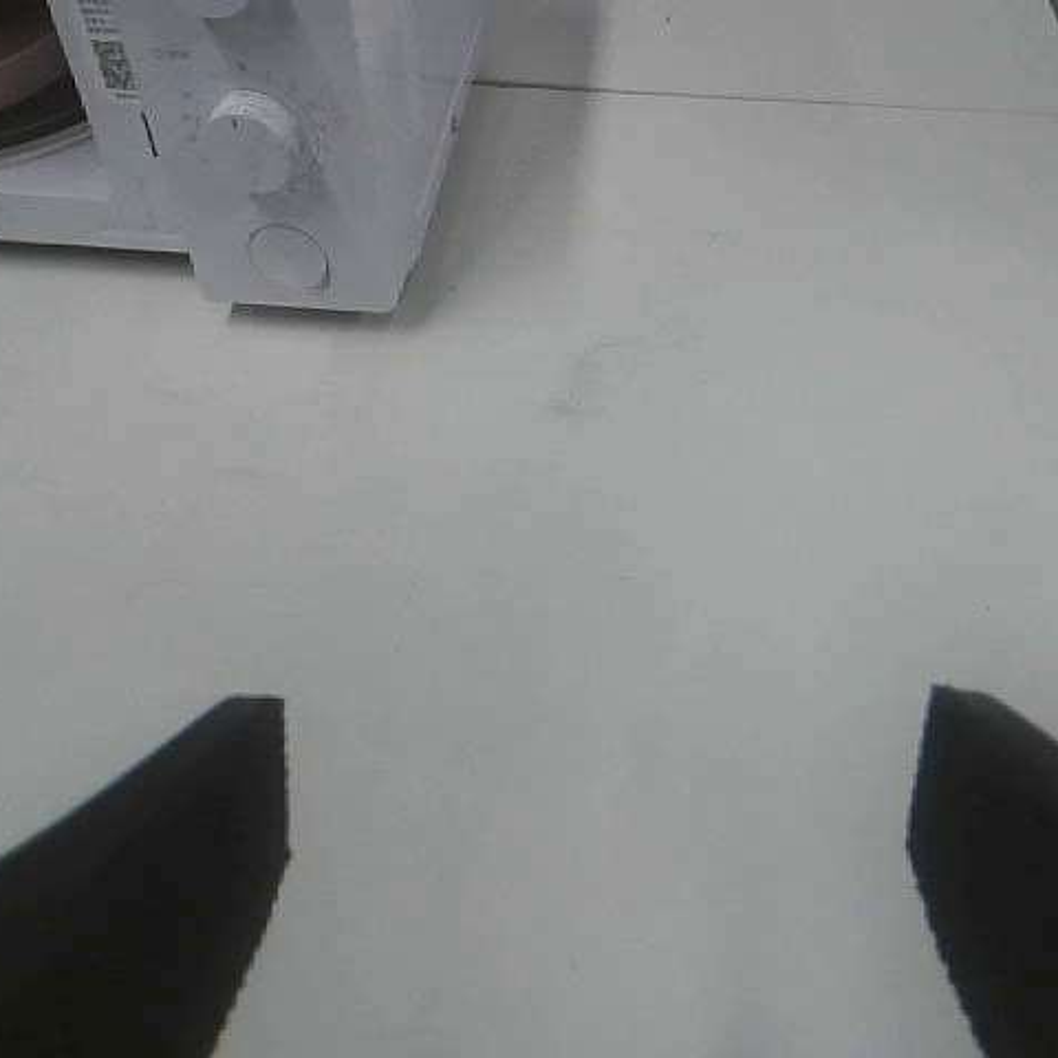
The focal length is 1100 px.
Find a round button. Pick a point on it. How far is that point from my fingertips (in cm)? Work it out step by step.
Where the fingertips would meet: pixel (604, 772), depth ≈ 12.0 cm
Round button: pixel (256, 144), depth ≈ 44.0 cm
Ahead = object depth - fingertip depth = 44.0 - 12.0 = 32.0 cm
Right of the fingertips ≈ -13.7 cm
Down from the fingertips ≈ -16.7 cm
Total distance = sqrt(ahead^2 + right^2 + down^2) = sqrt(32.0^2 + (-13.7)^2 + (-16.7)^2) = 38.6 cm
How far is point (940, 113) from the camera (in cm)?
69.1
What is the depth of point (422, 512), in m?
0.460
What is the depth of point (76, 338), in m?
0.530
